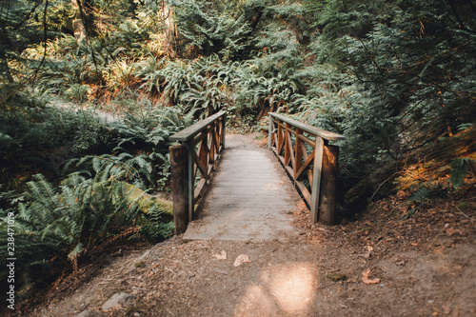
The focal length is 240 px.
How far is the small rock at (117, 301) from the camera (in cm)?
189.8
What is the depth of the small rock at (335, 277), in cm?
213.8
